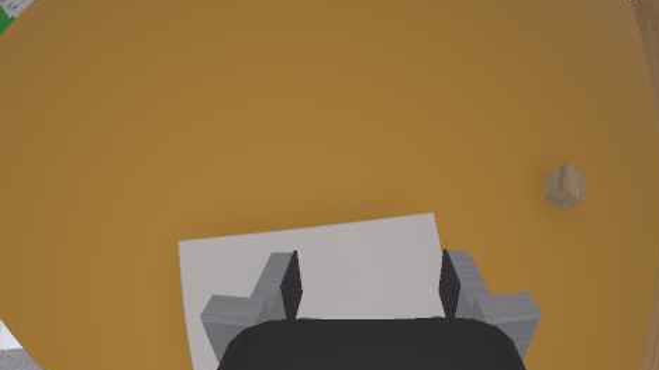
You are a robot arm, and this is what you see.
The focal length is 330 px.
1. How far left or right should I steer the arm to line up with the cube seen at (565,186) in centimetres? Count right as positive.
17.5
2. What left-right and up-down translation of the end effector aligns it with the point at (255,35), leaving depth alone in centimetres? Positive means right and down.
(-10.4, -12.3)
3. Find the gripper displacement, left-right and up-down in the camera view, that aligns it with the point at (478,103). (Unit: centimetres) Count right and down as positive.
(10.5, -5.9)
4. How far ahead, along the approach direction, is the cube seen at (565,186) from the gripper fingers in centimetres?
12.5
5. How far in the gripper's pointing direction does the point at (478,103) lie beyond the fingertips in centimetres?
19.1
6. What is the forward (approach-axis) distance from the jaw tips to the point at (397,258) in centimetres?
3.8
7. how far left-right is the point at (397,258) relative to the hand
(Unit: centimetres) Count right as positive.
1.6
